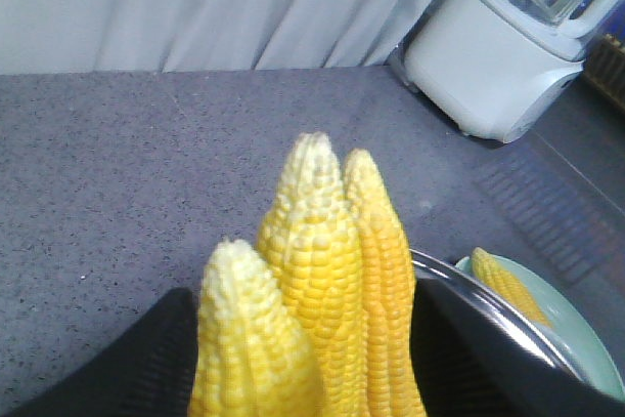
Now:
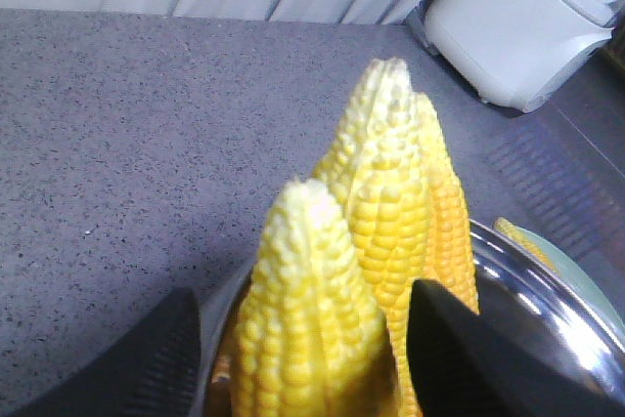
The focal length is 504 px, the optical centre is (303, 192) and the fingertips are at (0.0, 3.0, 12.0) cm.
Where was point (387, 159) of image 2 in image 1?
[315, 214]
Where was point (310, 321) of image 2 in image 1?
[240, 354]
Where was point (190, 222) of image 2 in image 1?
[178, 264]
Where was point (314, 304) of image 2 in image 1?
[243, 340]
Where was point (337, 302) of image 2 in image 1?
[262, 338]
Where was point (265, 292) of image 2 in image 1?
[205, 331]
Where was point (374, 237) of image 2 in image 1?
[310, 279]
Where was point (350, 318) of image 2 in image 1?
[274, 350]
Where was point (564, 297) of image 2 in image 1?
[508, 315]
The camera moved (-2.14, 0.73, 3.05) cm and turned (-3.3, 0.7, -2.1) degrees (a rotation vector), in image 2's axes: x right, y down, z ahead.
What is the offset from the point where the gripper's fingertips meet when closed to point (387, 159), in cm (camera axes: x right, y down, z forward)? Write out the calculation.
Match in image 1: (315, 214)
Lens distortion: small
Without the rotation = (315, 214) rotated by (3.3, -0.7, 2.1) degrees = (309, 185)
Shift in x = 309 - 387 = -78 px
Pixels from centre = 309 - 303 = 6 px
Depth = (focal length * move right - pixels from centre * move ahead) / shift = (504 * (-2.14) - 6 * 3.05) / (-78) = (-1078.56 - 18.3) / (-78) = -1096.86 / (-78) = 14.1 cm
Right of the camera = (x - centre x) * depth / focal length = (387 - 303) * 14.1 / 504 = 2.3 cm
Down from the camera = (y - centre y) * depth / focal length = (159 - 192) * 14.1 / 504 = -0.9 cm
From the fingertips = (right, down, depth) - fingertips = (2.3, -0.9, 14.1) - (0.0, 3.0, 12.0) = (2.3, -3.9, 2.1) cm
Between the fingers? no
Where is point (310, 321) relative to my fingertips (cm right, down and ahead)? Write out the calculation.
Match in image 1: (240, 354)
Lens distortion: small
Without the rotation = (240, 354) rotated by (3.3, -0.7, 2.1) degrees = (230, 320)
Shift in x = 230 - 310 = -80 px
Pixels from centre = 230 - 303 = -73 px
Depth = (focal length * move right - pixels from centre * move ahead) / shift = (504 * (-2.14) - (-73) * 3.05) / (-80) = (-1078.56 - (-222.65)) / (-80) = -855.91 / (-80) = 10.7 cm
Right of the camera = (x - centre x) * depth / focal length = (310 - 303) * 10.7 / 504 = 0.1 cm
Down from the camera = (y - centre y) * depth / focal length = (321 - 192) * 10.7 / 504 = 2.7 cm
From the fingertips = (right, down, depth) - fingertips = (0.1, 2.7, 10.7) - (0.0, 3.0, 12.0) = (0.1, -0.3, -1.3) cm
Between the fingers? yes
